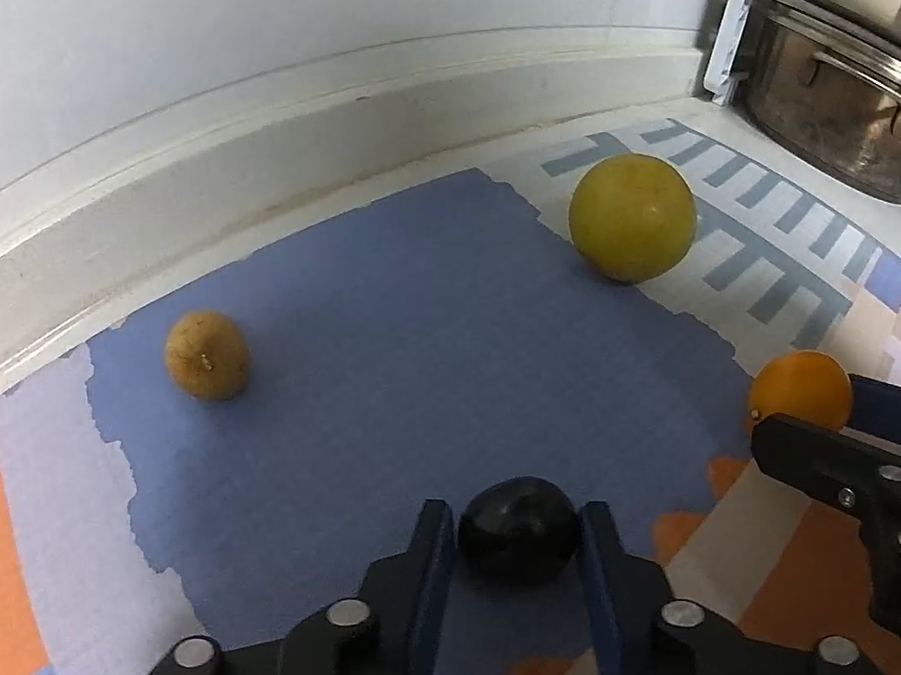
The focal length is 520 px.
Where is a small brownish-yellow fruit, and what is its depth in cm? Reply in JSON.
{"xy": [206, 353], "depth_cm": 13.1}
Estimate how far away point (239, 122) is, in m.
0.174
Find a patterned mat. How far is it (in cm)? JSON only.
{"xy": [317, 453], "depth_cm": 13.8}
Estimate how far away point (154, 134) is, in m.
0.152
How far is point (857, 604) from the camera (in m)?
0.122
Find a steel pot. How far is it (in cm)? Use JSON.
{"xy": [845, 111], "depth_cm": 29.4}
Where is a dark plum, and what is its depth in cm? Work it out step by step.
Position in the image: (519, 540)
Endpoints: (519, 477), (519, 586)
Size in pixels = 586 - 477 = 109 px
Real size ≈ 2.5 cm
Distance = focal length × real size / size in pixels = 520 × 2.5 / 109 = 11.9 cm
